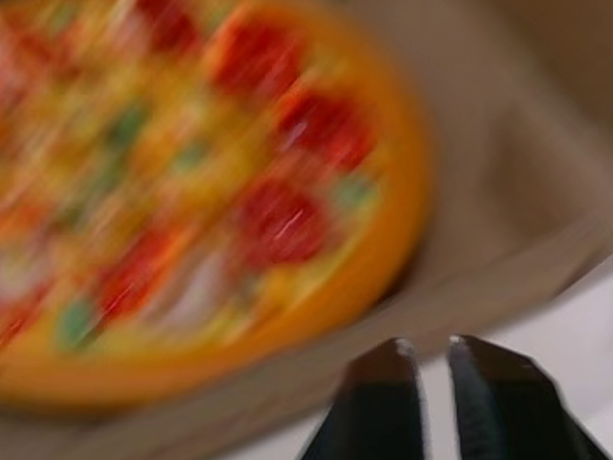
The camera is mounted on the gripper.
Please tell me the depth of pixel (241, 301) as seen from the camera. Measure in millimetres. about 182 millimetres
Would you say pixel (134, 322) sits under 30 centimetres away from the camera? yes
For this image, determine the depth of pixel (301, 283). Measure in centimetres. about 18.5 centimetres
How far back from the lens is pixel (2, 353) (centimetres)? about 17.4 centimetres
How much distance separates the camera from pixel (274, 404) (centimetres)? about 17.7 centimetres
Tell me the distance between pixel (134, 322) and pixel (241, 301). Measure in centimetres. about 2.7 centimetres
